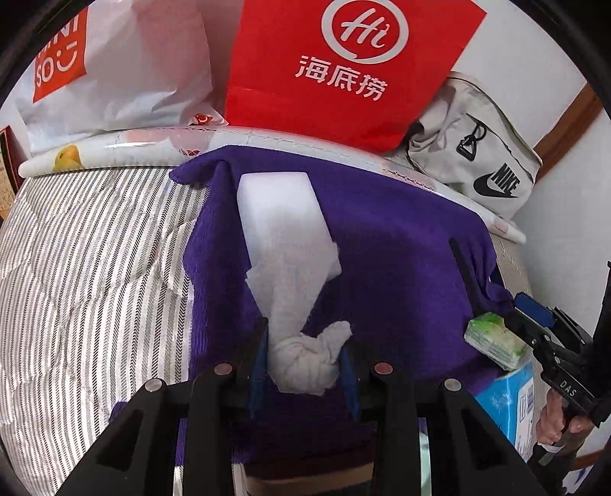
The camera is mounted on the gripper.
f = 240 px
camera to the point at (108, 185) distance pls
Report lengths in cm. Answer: 15.4 cm
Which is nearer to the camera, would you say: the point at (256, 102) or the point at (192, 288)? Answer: the point at (192, 288)
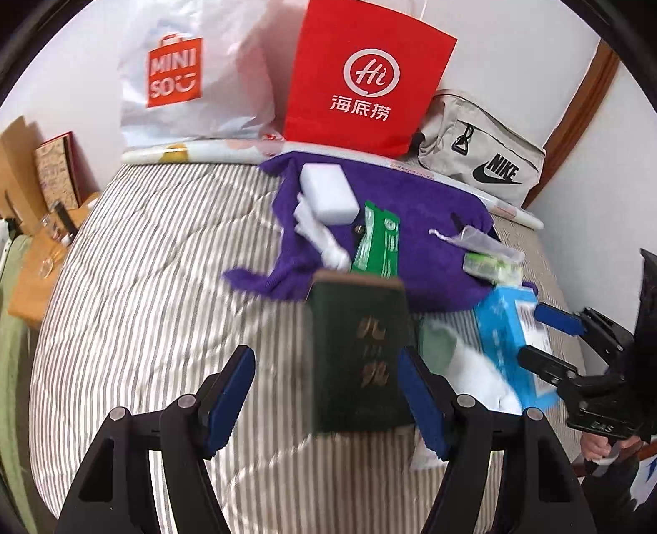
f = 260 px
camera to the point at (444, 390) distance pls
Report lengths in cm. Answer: 7.6 cm
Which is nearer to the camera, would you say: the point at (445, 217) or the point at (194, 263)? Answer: the point at (194, 263)
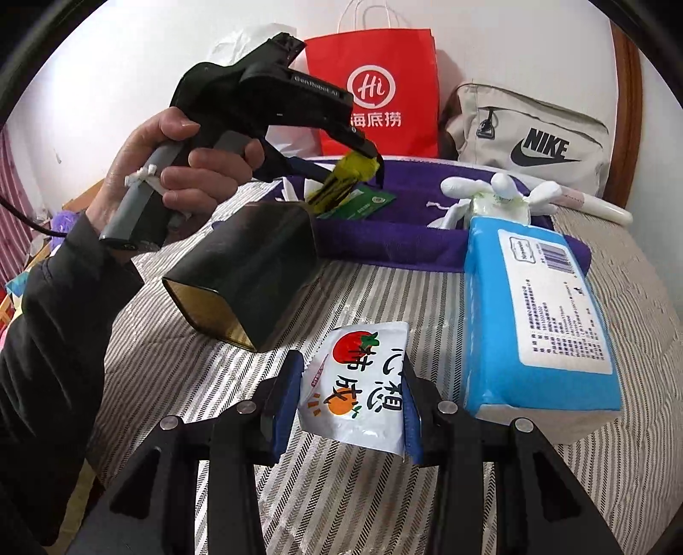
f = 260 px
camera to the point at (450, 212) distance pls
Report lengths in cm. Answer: 22.6 cm
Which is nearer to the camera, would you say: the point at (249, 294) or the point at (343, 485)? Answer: the point at (343, 485)
